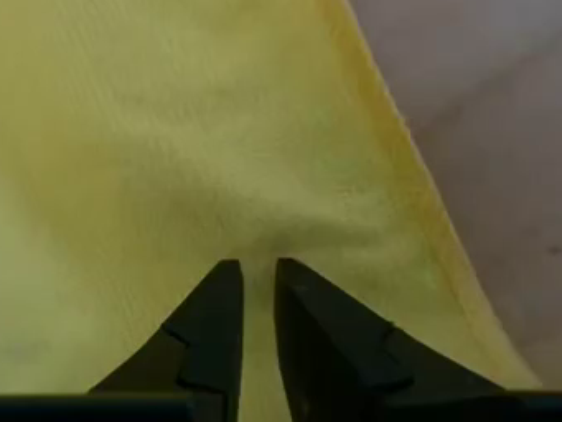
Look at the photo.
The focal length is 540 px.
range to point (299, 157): 107 mm
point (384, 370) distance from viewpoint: 66 mm
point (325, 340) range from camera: 75 mm
